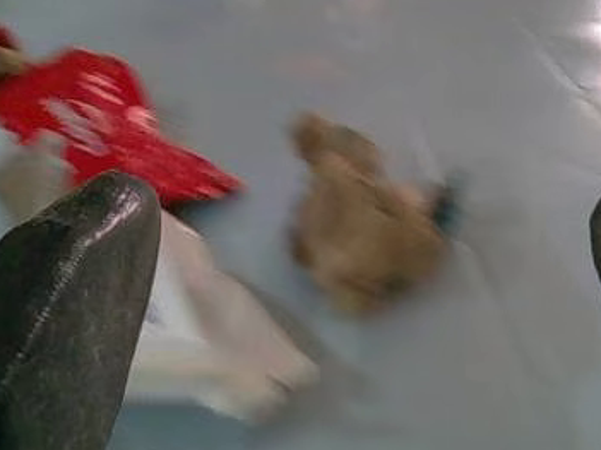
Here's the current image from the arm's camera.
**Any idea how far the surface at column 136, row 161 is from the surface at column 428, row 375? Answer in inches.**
5.7 inches

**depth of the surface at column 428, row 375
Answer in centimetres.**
23.4 centimetres

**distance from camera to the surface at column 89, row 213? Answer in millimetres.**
82 millimetres

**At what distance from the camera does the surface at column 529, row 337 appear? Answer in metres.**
0.250 metres

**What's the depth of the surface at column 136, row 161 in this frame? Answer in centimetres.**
29.0 centimetres

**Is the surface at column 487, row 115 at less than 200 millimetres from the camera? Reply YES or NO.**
NO

